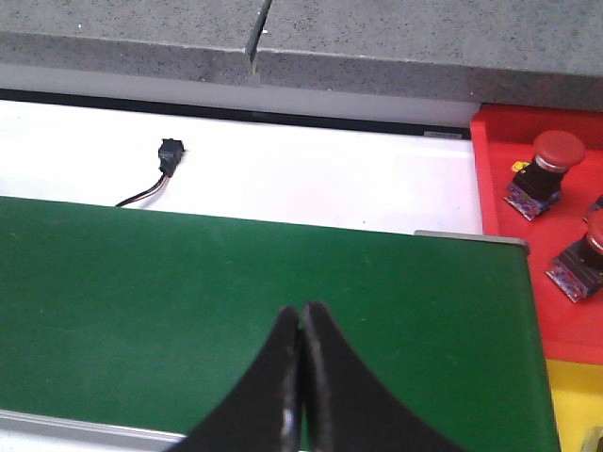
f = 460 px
1. If one arm comes in from the left edge of the photo and another from the right, which arm is nearer to the red tray at (505,131), right or left?
Options: right | left
right
2. With x increasing rightward, is the step dx from the image centre to the red tray at (505,131) positive?
Options: no | yes
yes
3. After spinning the image a half circle, would the red button at (560,148) lie left or right of centre?
Options: right | left
left
4. If air were blown at the red button at (560,148) from the photo's middle outward, which way would the red button at (560,148) be pushed, left or right?
Options: left | right
right
